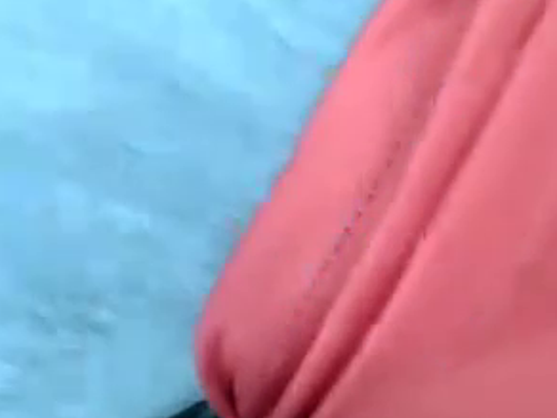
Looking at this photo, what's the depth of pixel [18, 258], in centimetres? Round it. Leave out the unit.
13

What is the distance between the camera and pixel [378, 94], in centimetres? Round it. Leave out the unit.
11

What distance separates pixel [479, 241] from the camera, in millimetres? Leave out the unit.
120

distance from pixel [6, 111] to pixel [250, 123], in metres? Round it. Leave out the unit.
0.03

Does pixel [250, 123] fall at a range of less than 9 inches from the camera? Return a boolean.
True

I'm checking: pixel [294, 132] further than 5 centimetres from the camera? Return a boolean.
True

